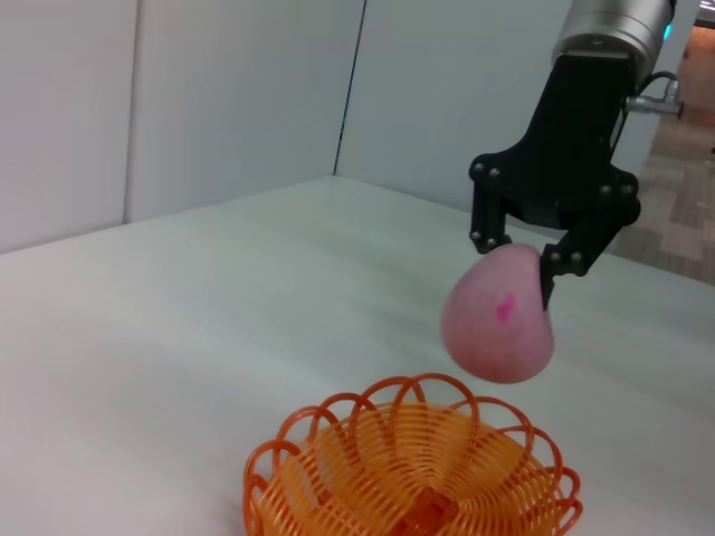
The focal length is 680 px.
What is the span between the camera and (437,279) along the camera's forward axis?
0.606 m

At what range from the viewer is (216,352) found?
420 millimetres

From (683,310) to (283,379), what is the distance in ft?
1.411

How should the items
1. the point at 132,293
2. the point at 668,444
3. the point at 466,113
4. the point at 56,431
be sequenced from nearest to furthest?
the point at 56,431 < the point at 668,444 < the point at 132,293 < the point at 466,113

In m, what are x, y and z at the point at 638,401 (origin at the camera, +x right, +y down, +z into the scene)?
(0.194, 0.088, 0.461)

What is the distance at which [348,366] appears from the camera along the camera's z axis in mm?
432

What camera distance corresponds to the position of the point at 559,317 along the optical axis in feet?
1.892

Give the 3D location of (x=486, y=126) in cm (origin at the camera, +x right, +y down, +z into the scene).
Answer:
(16.0, -17.0, 80.3)

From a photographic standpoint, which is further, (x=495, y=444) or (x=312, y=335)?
(x=312, y=335)

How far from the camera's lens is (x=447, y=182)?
841 millimetres

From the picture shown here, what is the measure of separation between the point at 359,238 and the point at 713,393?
1.090 feet

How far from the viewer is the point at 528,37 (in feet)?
2.489

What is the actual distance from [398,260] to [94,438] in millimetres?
362

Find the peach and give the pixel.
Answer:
(497, 318)

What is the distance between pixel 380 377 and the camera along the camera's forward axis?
16.77 inches

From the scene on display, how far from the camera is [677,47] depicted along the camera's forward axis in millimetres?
722

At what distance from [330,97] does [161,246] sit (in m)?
0.338

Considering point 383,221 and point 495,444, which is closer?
point 495,444
